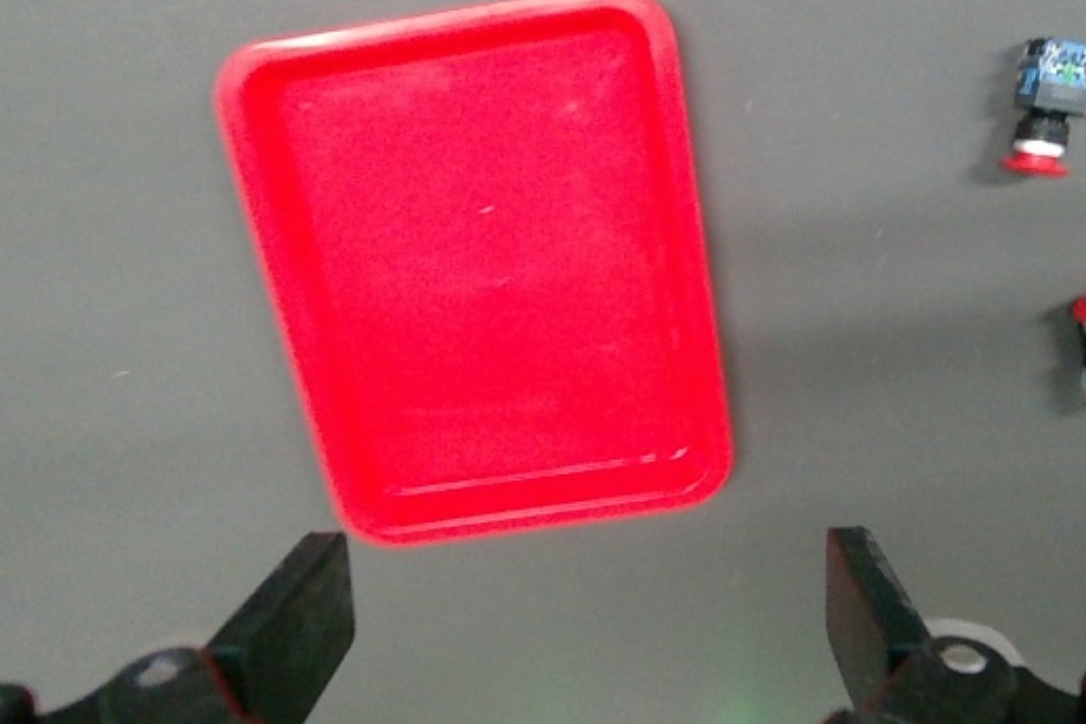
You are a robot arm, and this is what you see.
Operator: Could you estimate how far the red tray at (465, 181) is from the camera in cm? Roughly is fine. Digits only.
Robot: 51
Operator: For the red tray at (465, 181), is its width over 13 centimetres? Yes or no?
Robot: yes
